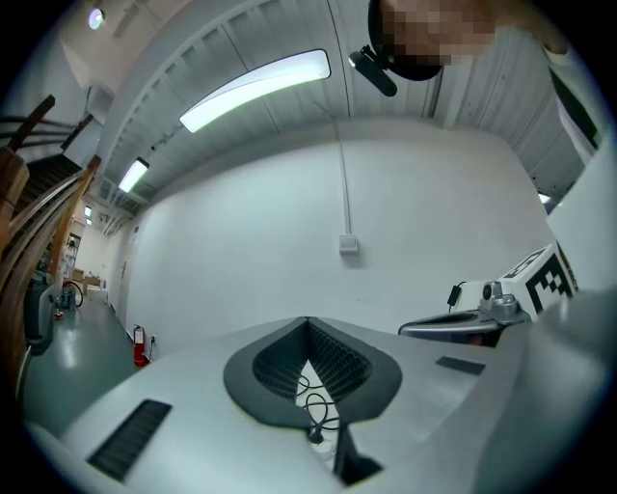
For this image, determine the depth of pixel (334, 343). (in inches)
Depth: 2.9 inches.

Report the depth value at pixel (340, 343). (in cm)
6.9 centimetres.

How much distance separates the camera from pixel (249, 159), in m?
Maybe 1.272 metres.

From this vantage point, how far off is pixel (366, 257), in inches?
It's about 27.2 inches away.

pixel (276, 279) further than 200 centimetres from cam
no

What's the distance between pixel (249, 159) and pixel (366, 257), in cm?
roughly 140.3 centimetres

